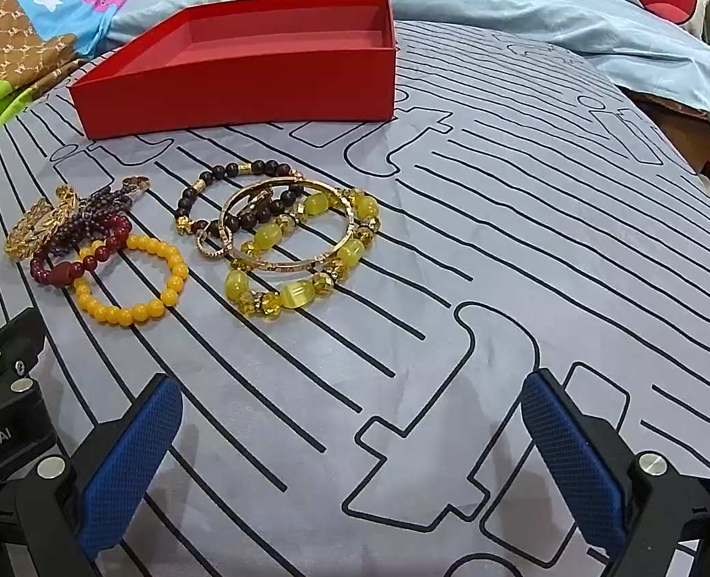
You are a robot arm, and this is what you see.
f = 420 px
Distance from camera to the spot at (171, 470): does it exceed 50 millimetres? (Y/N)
Y.
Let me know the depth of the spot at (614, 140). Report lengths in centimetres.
Around 25.2 centimetres.
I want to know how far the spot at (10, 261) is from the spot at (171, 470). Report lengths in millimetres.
Around 176 millimetres.
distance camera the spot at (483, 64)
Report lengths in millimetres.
Around 343 millimetres.
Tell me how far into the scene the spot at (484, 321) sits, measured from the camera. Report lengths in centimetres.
Around 16.0 centimetres.
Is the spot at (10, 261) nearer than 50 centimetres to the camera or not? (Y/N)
Y.
